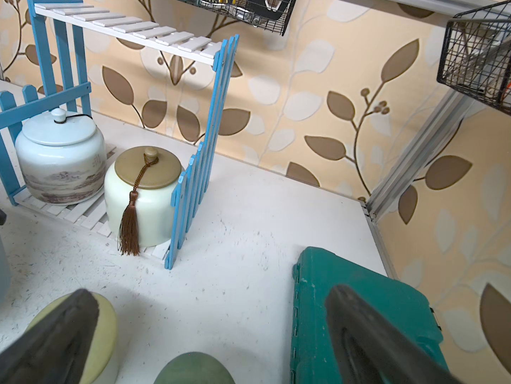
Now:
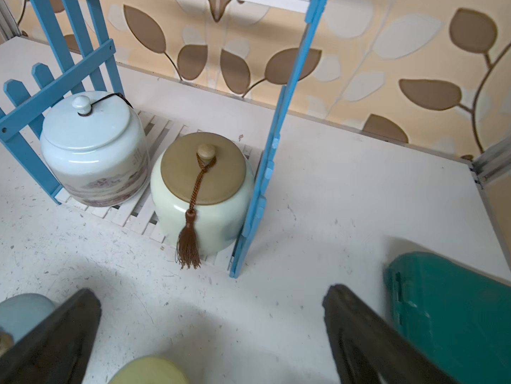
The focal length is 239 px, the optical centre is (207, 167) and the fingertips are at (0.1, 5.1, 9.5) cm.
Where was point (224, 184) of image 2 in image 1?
[163, 176]
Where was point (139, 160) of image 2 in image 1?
[98, 165]
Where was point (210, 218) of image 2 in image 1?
[149, 202]
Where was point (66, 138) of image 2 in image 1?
[41, 135]
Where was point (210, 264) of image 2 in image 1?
[148, 254]
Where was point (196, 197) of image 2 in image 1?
[139, 182]
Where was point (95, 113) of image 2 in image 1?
[68, 123]
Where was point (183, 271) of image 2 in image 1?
[123, 259]
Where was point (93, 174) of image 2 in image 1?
[57, 166]
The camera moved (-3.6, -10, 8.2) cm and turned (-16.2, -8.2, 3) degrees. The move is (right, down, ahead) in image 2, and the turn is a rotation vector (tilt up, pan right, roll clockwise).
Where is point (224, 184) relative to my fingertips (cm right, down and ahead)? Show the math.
In image 1: (163, 176)
Lens distortion: small
With the camera's turn undone = (163, 176) rotated by (16.2, 8.2, -3) degrees = (196, 109)
Parallax in y = 109 − 184 = -75 px
Pixels from centre = 109 − 167 = -58 px
Depth = (focal length × move down − pixels from centre × move ahead) ÷ parallax = (239 × (-10) − (-58) × 8.2) ÷ (-75) = (-2390 − (-475.6)) ÷ (-75) = -1914.4 ÷ (-75) = 25.5 cm
Right of the camera = (x − centre x) × depth ÷ focal length = (224 − 207) × 25.5 ÷ 239 = 1.8 cm
Down from the camera = (y − centre y) × depth ÷ focal length = (184 − 167) × 25.5 ÷ 239 = 1.8 cm
Offset = (right, down, depth) − fingertips = (1.8, 1.8, 25.5) − (0.1, 5.1, 9.5) = (1.7, -3.3, 16.0) cm
If I closed now, would that point be between the fingertips? no
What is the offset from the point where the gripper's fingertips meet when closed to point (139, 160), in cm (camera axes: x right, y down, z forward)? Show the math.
In image 1: (98, 165)
Lens distortion: small
With the camera's turn undone = (98, 165) rotated by (16.2, 8.2, -3) degrees = (132, 102)
Parallax in y = 102 − 160 = -58 px
Pixels from centre = 102 − 167 = -65 px
Depth = (focal length × move down − pixels from centre × move ahead) ÷ parallax = (239 × (-10) − (-65) × 8.2) ÷ (-58) = (-2390 − (-533)) ÷ (-58) = -1857 ÷ (-58) = 32.0 cm
Right of the camera ≈ -9.2 cm
Down from the camera ≈ -0.8 cm
Offset = (right, down, depth) − fingertips = (-9.2, -0.8, 32.0) − (0.1, 5.1, 9.5) = (-9.3, -5.9, 22.5) cm
If I closed now, would that point be between the fingertips? no
